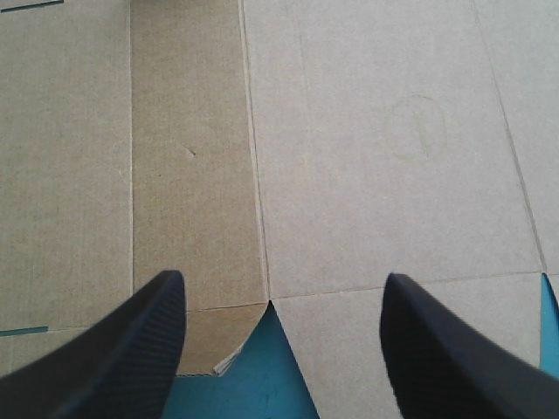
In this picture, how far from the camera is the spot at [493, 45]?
~33.8cm
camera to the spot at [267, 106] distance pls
~33.8cm
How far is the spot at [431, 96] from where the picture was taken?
~33.0cm
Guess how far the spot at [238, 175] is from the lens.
~32.3cm
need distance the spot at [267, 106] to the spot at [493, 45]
~18.1cm
